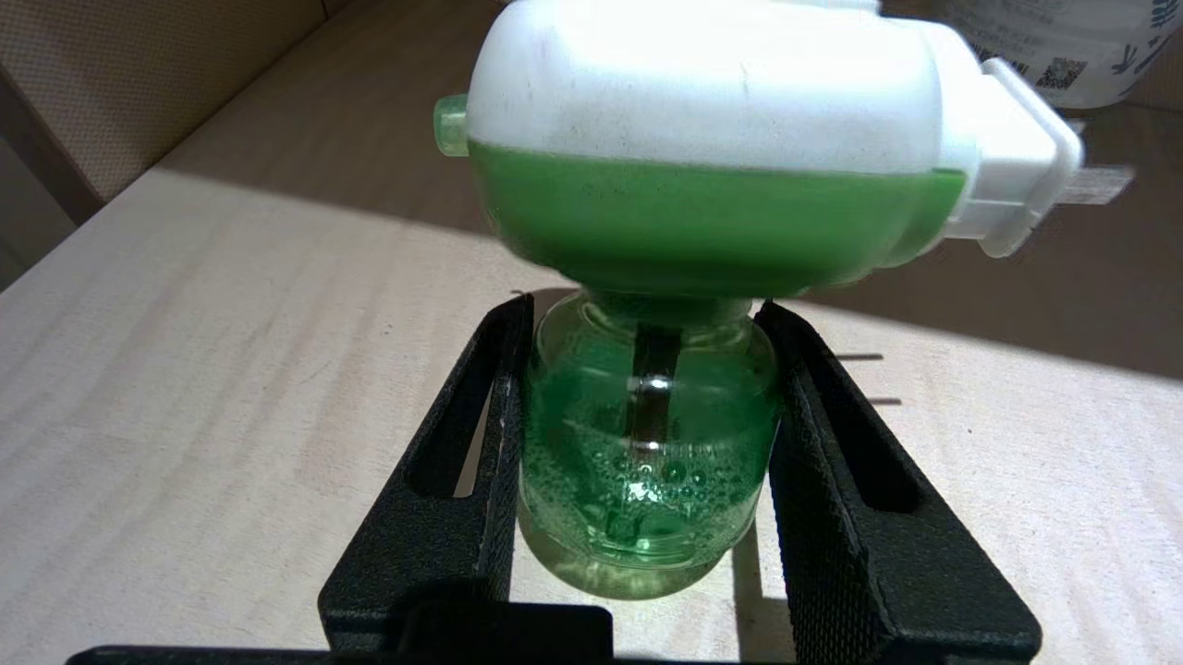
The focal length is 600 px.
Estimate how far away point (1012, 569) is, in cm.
11.8
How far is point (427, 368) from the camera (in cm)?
14.1
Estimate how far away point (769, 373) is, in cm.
10.8
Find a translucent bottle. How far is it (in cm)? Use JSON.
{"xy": [651, 426], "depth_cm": 10.0}
